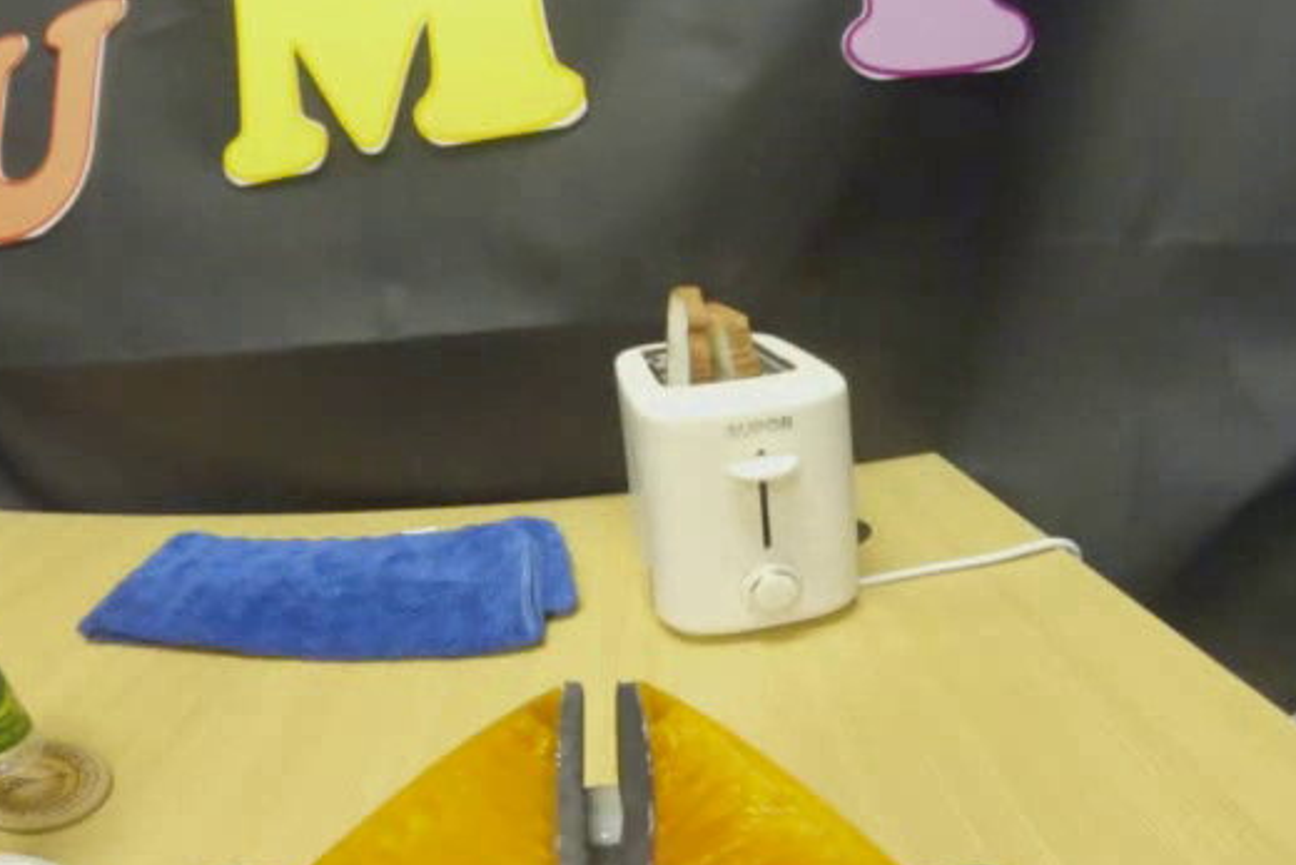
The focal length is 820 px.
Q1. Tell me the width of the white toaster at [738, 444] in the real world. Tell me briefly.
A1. The white toaster at [738, 444] has a width of 11.3 centimetres.

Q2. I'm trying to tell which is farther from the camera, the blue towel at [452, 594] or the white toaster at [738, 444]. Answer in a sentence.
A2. Comparing the blue towel at [452, 594] with the white toaster at [738, 444], the object at greater depth is the blue towel.

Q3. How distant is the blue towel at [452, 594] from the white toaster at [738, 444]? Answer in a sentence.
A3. The distance separating the white toaster at [738, 444] and the blue towel at [452, 594] is roughly 22.0 centimetres.

